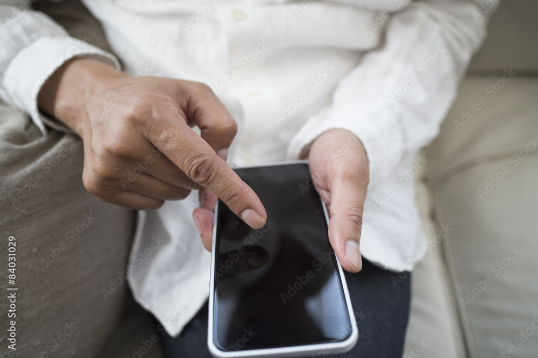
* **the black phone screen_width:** 7.3 centimeters
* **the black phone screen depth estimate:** 21.3 centimeters
